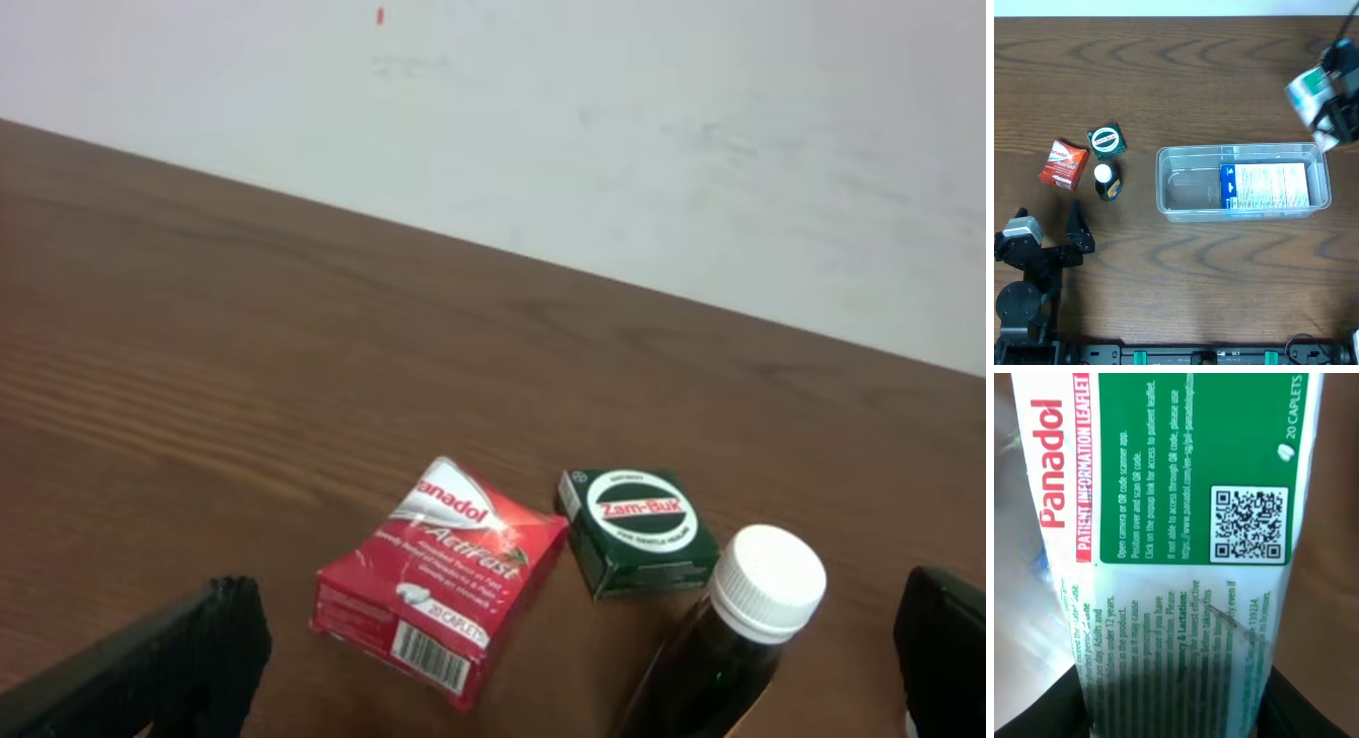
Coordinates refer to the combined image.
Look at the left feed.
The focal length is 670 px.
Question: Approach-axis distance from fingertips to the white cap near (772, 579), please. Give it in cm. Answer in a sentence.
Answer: For the fingertips to be even with the white cap near (772, 579), the arm must advance 7.5 cm.

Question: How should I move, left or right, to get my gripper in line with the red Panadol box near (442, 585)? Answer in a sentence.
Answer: The red Panadol box near (442, 585) lies to the gripper's left.

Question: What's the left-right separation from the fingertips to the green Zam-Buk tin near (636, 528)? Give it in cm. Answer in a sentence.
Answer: For the fingers to line up with the green Zam-Buk tin near (636, 528), the hand should shift 3.4 cm to the right.

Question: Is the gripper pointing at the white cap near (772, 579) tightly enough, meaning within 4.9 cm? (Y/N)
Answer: N

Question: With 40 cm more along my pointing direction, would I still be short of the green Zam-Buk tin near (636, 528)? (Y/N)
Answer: N

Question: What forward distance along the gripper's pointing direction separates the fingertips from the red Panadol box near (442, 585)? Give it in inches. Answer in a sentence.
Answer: The axial distance from the jaws to the red Panadol box near (442, 585) is 4.8 in.

